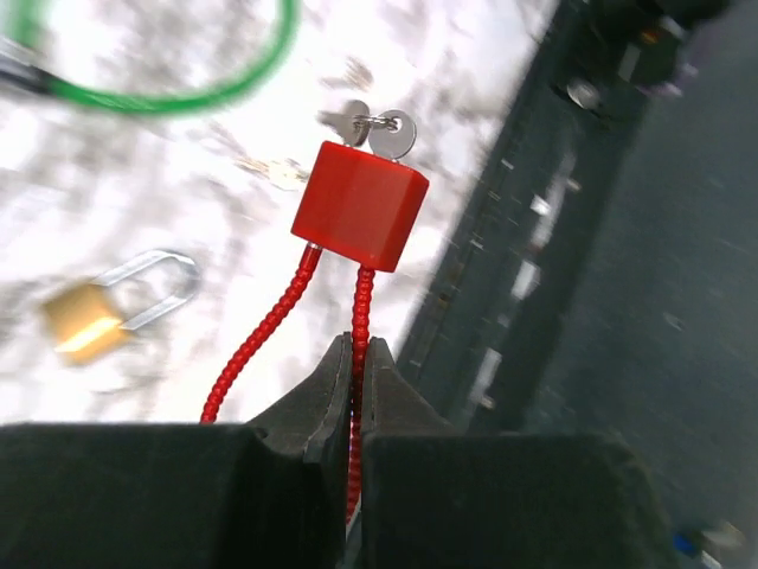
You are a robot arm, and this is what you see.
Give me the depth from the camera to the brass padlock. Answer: around 35.6 centimeters
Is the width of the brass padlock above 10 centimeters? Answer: no
